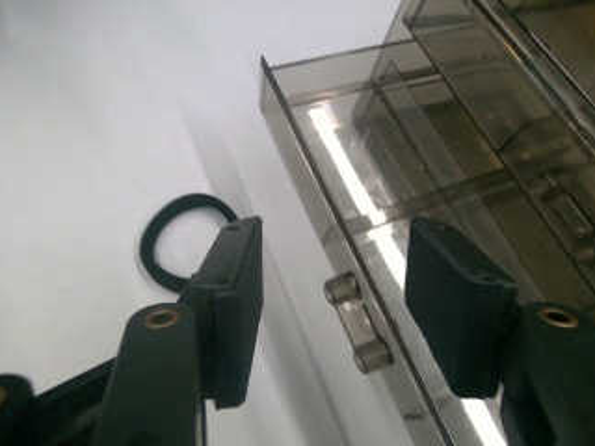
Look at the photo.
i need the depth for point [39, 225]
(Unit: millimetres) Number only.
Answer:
183
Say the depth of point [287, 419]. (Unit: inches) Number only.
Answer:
6.5
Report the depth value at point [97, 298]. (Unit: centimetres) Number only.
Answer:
17.4
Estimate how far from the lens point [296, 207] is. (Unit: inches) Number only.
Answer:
8.4
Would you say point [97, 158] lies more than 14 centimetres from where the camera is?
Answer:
yes
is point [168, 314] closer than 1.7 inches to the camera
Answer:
no
